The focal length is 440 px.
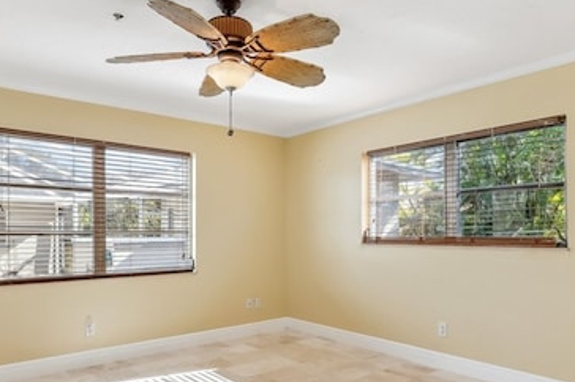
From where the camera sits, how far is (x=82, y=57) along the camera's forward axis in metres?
3.43

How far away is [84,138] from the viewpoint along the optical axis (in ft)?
14.1

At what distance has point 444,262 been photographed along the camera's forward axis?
13.2 ft

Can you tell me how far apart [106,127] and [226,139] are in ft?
4.48

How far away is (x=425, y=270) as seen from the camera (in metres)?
4.17

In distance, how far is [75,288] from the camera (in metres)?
4.11

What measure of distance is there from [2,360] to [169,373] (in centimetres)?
140

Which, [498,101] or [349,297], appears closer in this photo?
[498,101]

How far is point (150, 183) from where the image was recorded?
4.73 m

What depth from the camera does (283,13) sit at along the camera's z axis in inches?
109

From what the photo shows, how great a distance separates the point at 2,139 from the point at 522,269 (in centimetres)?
453

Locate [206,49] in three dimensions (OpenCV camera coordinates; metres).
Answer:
(-0.58, -1.00, 3.27)

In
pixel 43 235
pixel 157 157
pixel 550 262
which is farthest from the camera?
pixel 157 157

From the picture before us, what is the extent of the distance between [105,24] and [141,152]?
193 cm

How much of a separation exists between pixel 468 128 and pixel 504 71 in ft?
1.73

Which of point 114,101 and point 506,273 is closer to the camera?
point 506,273

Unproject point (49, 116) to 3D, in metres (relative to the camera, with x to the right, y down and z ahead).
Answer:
(-2.18, -0.67, 4.14)

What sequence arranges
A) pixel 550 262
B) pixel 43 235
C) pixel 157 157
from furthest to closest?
pixel 157 157 > pixel 43 235 > pixel 550 262

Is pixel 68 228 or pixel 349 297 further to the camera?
pixel 349 297

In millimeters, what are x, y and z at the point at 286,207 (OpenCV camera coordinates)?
(-10, 241, 5808)

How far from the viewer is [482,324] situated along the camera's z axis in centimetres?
369

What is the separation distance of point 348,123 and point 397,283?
1885mm

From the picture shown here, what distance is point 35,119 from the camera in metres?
4.06
